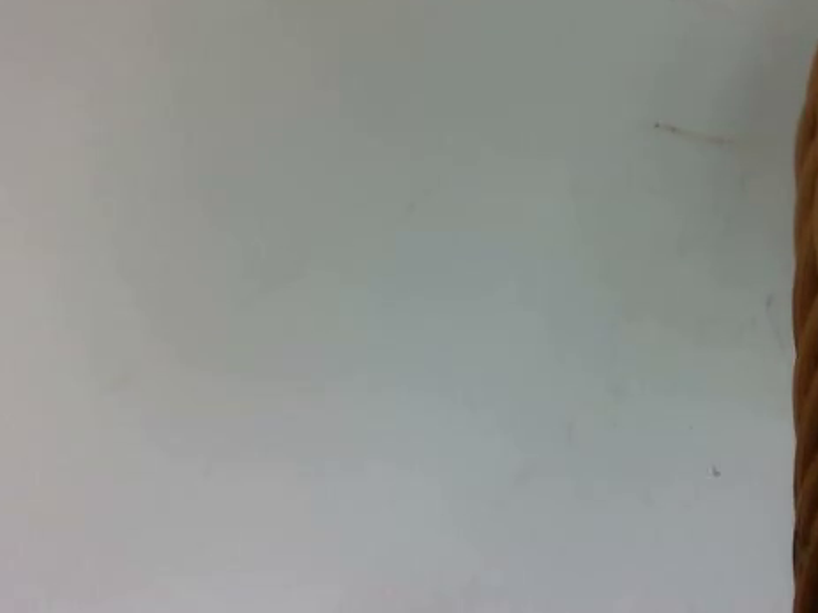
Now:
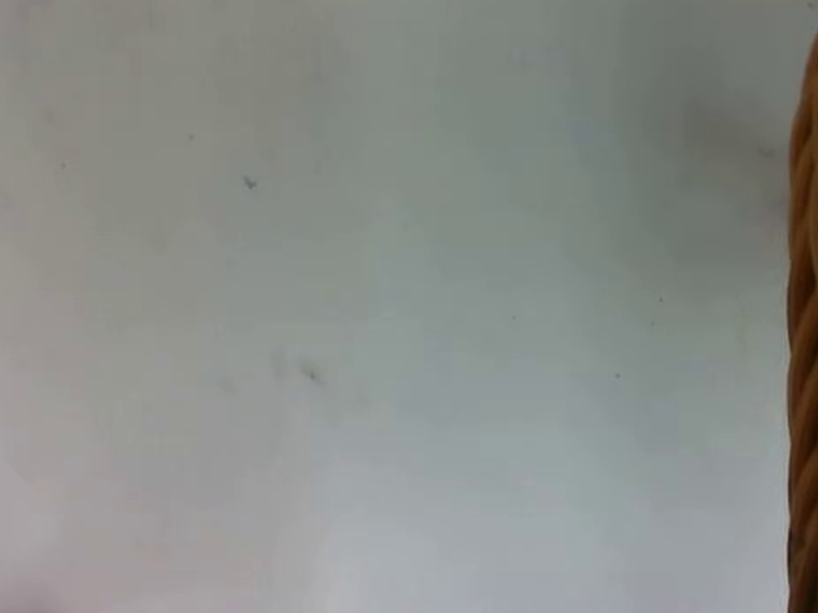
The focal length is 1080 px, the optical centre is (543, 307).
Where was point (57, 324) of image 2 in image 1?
[563, 549]
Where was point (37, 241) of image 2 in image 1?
[572, 485]
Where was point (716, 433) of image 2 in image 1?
out of view
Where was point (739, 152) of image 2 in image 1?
out of view
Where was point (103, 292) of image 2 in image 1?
[597, 535]
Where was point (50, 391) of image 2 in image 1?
[543, 598]
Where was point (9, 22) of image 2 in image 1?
[607, 328]
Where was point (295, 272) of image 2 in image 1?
[718, 562]
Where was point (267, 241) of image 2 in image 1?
[707, 532]
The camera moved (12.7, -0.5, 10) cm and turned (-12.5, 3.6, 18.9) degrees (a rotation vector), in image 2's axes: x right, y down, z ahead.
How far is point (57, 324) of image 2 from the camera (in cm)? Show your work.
In image 1: (563, 549)
Lens distortion: small
With the camera's turn undone = (563, 549) rotated by (12.5, -3.6, -18.9) degrees = (534, 305)
Disparity in x = 534 - 57 = 477 px
Pixels from centre = 534 - 543 = -9 px
Depth = (focal length * move right - pixels from centre * move ahead) / disparity = (1080 * 12.7 - (-9) * 10) / 477 = (13716 - (-90)) / 477 = 13806 / 477 = 28.9 cm
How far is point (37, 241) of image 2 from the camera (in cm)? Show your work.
In image 1: (572, 485)
Lens distortion: small
With the camera's turn undone = (572, 485) rotated by (12.5, -3.6, -18.9) degrees = (522, 244)
Disparity in x = 522 - 37 = 485 px
Pixels from centre = 522 - 543 = -21 px
Depth = (focal length * move right - pixels from centre * move ahead) / disparity = (1080 * 12.7 - (-21) * 10) / 485 = (13716 - (-210)) / 485 = 13926 / 485 = 28.7 cm
